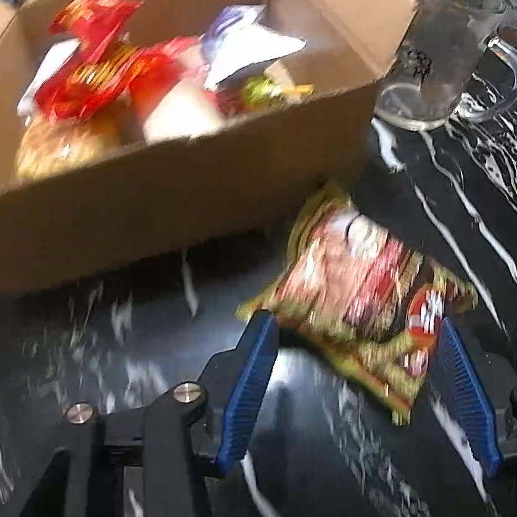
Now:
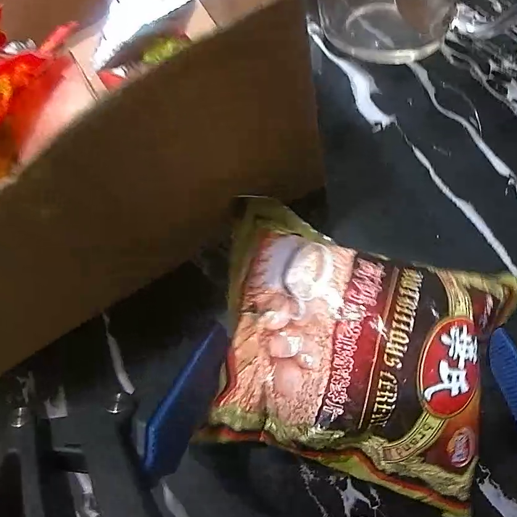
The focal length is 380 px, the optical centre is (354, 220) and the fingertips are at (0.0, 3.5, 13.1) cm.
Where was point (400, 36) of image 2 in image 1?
[417, 110]
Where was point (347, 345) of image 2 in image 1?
[374, 279]
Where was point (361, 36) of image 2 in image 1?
[390, 105]
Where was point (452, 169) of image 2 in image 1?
[438, 205]
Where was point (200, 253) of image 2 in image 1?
[268, 221]
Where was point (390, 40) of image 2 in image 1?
[410, 112]
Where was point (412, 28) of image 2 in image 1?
[427, 106]
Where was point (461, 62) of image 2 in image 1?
[457, 136]
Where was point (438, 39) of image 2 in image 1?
[444, 117]
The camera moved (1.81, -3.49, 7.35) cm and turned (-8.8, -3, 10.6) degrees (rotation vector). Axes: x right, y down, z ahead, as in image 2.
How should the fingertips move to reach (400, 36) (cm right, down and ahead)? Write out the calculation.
In image 1: (417, 110)
Lens distortion: large, but it mostly cancels out here
Corrected for the turn = (417, 110) rotated by (8.8, 3, -10.6) degrees = (414, 30)
Shift in x = 414 - 400 = 14 px
Pixels from centre = 414 - 354 = 60 px
Depth = (focal length × move right - pixels from centre × move ahead) / shift = (380 × 1.81 - 60 × 7.35) / 14 = (687.8 - 441) / 14 = 246.8 / 14 = 17.6 cm
Right of the camera ≈ 2.3 cm
Down from the camera ≈ -9.4 cm
Offset = (right, down, depth) - fingertips = (2.3, -9.4, 17.6) - (0.0, 3.5, 13.1) = (2.3, -12.9, 4.5) cm
Would closing now pinch that exact spot? no
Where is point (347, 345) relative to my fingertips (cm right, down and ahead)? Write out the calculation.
In image 1: (374, 279)
Lens distortion: small
Corrected for the turn = (374, 279) rotated by (8.8, 3, -10.6) degrees = (399, 214)
Shift in y = 214 - 345 = -131 px
Pixels from centre = 214 - 220 = -6 px
Depth = (focal length × move down - pixels from centre × move ahead) / shift = (380 × (-3.49) - (-6) × 7.35) / (-131) = (-1326.2 - (-44.1)) / (-131) = -1282.1 / (-131) = 9.8 cm
Right of the camera ≈ -0.2 cm
Down from the camera ≈ 3.4 cm
Offset = (right, down, depth) - fingertips = (-0.2, 3.4, 9.8) - (0.0, 3.5, 13.1) = (-0.2, -0.1, -3.3) cm
Would closing now pinch that exact spot? maybe
